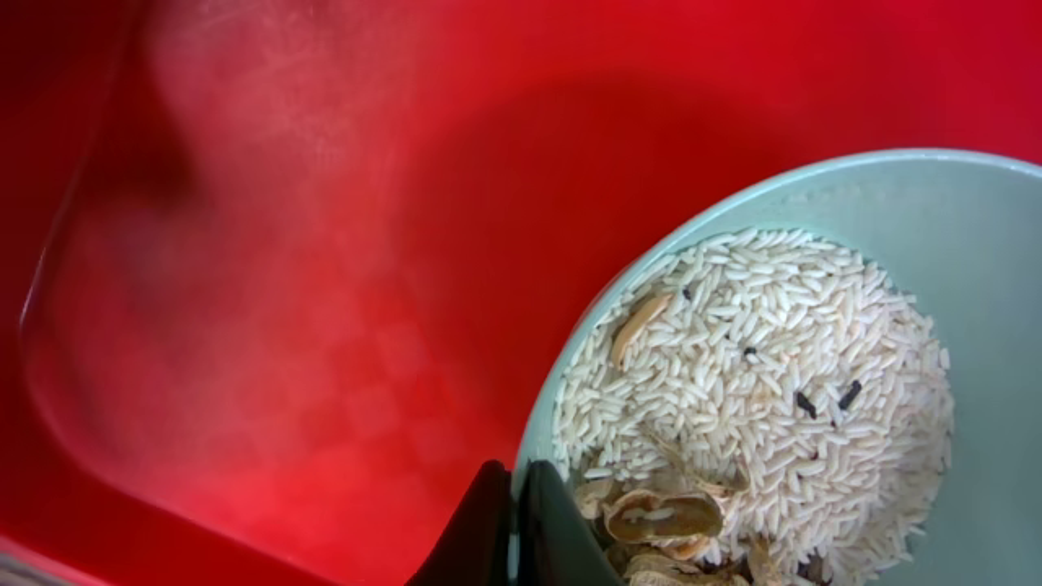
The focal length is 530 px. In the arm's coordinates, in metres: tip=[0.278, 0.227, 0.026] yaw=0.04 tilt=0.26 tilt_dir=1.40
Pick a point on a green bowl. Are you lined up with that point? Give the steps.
Green bowl: pixel (923, 188)
Spot straight below the gripper: (508, 407)
Gap right in the picture ≈ 0.077 m
Gap up in the picture ≈ 0.053 m
Picture right, in the arm's axes = (cos(yaw), sin(yaw)) = (cos(0.04), sin(0.04)) = (0.999, 0.040)
Picture up, in the arm's axes = (-sin(yaw), cos(yaw)) = (-0.040, 0.999)
Move = gap right × picture right + gap up × picture up = 0.077 × (0.999, 0.040) + 0.053 × (-0.040, 0.999) = (0.075, 0.056) m
Goal = tip + move = (0.278, 0.227) + (0.075, 0.056) = (0.353, 0.283) m
Length of the move = √(0.075² + 0.056²) = 0.094 m
Lined up (within 0.02 m)? 0.094 ≥ 0.02, so no
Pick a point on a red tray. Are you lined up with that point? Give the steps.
Red tray: pixel (370, 178)
Spot straight below the gripper: (508, 407)
Gap right in the picture ≈ -0.031 m
Gap up in the picture ≈ 0.054 m
Picture right, in the arm's axes = (cos(yaw), sin(yaw)) = (cos(0.04), sin(0.04)) = (0.999, 0.040)
Picture up, in the arm's axes = (-sin(yaw), cos(yaw)) = (-0.040, 0.999)
Move = gap right × picture right + gap up × picture up = -0.031 × (0.999, 0.040) + 0.054 × (-0.040, 0.999) = (-0.033, 0.053) m
Goal = tip + move = (0.278, 0.227) + (-0.033, 0.053) = (0.245, 0.280) m
Length of the move = √((-0.033)² + 0.053²) = 0.062 m
Lined up (within 0.02 m)? 0.062 ≥ 0.02, so no
